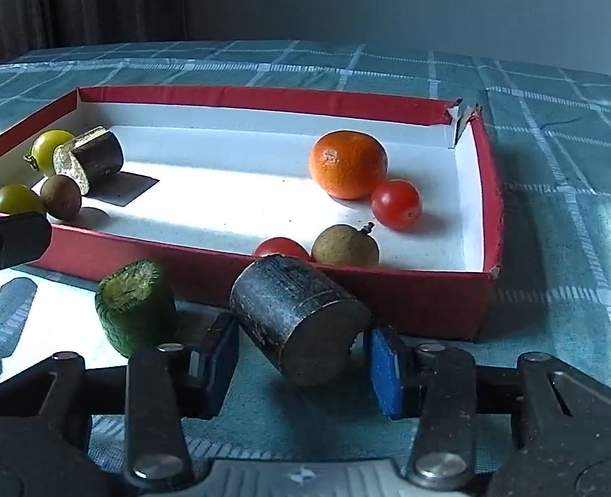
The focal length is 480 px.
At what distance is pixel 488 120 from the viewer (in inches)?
15.02

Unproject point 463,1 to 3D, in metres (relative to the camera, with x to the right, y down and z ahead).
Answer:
(0.361, -0.552, 0.947)

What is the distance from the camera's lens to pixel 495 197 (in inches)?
8.53

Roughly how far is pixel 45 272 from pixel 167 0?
1.287 m

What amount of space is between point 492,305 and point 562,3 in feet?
3.142

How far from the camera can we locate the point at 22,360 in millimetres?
175

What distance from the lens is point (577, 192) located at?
27.9cm

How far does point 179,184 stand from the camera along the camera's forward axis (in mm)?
291

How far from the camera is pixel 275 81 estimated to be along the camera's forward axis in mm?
464

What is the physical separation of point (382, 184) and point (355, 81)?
0.251 metres

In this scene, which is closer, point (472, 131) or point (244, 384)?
point (244, 384)

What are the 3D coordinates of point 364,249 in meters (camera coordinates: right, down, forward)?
(0.025, 0.000, 0.204)

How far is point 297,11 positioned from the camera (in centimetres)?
114.5

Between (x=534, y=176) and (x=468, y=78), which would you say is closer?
(x=534, y=176)

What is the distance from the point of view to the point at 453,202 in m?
0.272

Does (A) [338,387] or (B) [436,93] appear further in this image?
(B) [436,93]

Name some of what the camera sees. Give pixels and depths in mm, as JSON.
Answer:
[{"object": "red-walled tray", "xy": [409, 289], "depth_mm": 174}, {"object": "checked tablecloth", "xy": [596, 193], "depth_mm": 277}]

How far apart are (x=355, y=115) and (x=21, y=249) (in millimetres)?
246
